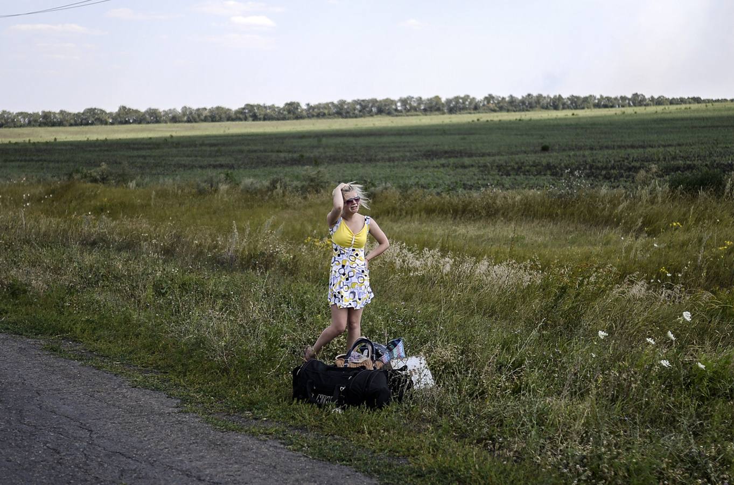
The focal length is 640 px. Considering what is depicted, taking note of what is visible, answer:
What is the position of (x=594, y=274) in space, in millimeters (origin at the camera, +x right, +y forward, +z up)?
(3439, 9734, -484)

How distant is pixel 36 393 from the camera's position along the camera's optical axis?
19.1 feet

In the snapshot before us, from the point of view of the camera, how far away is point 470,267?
10484mm

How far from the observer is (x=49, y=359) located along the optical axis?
6883mm

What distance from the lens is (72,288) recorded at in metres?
9.59

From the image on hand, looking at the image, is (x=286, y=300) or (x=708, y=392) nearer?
(x=708, y=392)

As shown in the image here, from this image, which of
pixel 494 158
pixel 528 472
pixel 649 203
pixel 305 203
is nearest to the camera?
pixel 528 472

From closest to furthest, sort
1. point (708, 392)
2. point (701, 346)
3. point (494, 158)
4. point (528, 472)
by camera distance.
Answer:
1. point (528, 472)
2. point (708, 392)
3. point (701, 346)
4. point (494, 158)

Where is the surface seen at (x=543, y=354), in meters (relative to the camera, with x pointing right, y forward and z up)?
(1.82, 6.66, -1.15)

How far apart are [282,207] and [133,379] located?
583 inches

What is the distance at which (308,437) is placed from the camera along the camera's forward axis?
4941 mm

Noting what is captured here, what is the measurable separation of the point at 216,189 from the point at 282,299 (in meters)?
15.9

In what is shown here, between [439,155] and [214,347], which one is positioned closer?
[214,347]

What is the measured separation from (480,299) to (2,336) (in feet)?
20.2

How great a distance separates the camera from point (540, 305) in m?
8.61

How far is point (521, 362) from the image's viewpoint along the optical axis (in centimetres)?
648

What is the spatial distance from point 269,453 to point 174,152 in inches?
2358

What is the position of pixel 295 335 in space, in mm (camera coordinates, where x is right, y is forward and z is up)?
(-794, 7199, -1043)

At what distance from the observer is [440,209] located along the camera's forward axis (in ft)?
64.5

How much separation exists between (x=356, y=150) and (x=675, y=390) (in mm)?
57106

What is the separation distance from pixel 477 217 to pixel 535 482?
48.1ft

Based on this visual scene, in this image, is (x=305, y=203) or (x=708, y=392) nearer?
(x=708, y=392)

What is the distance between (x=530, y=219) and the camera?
17.8 meters
